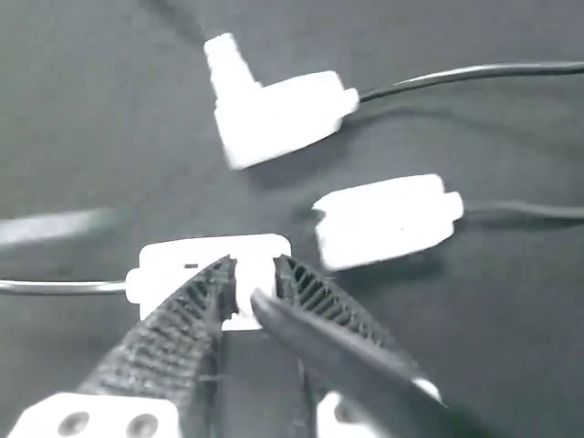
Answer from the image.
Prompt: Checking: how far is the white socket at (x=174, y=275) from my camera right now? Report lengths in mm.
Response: ~146mm.

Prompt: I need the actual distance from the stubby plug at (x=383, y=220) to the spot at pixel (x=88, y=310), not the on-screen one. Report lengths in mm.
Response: ~136mm.

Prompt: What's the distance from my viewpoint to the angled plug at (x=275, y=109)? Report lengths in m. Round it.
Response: ~0.17m.

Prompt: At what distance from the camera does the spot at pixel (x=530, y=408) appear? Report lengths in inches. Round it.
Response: ~7in.

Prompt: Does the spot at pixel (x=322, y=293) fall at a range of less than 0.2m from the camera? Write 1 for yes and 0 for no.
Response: 1

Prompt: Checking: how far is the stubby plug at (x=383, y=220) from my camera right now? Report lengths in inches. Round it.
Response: ~6in.

